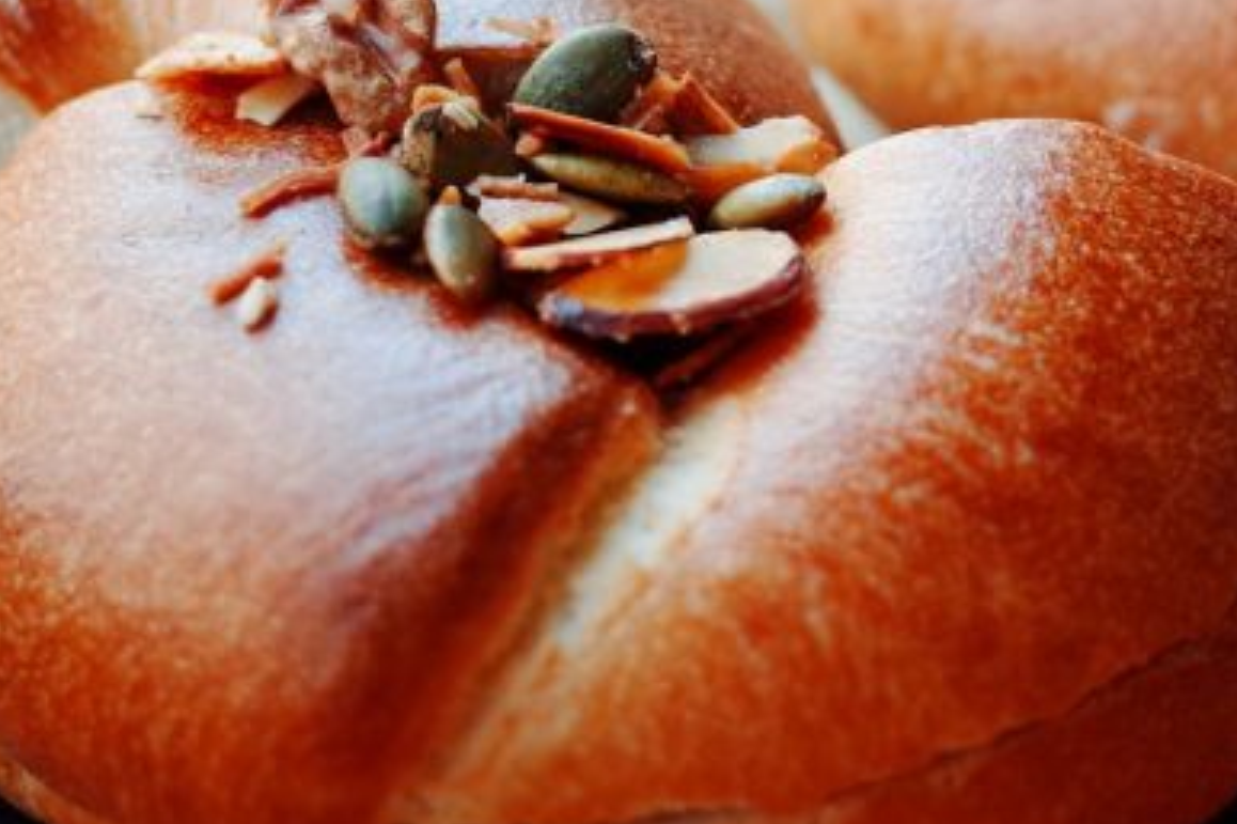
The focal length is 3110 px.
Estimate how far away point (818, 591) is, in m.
0.21
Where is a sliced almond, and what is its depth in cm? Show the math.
Pixel: (680, 286)
Edges: (536, 312), (802, 261)
Span in pixels = sqrt((802 - 536)**2 + (312 - 261)**2) = 271 px
True span ~ 2.0 cm
Depth = focal length * true span / span in pixels = 3110 * 2.0 / 271 = 23.0 cm
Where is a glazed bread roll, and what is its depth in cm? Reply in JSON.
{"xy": [613, 559], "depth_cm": 21.2}
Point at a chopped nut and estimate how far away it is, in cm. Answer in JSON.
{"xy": [347, 1], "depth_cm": 24.0}
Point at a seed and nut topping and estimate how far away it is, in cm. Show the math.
Pixel: (511, 168)
Edges: (184, 36), (799, 280)
Span in pixels = sqrt((799 - 184)**2 + (280 - 36)**2) = 662 px
True span ~ 5.0 cm
Depth = focal length * true span / span in pixels = 3110 * 5.0 / 662 = 23.5 cm
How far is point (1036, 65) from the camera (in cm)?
29.0
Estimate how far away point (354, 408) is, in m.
0.21
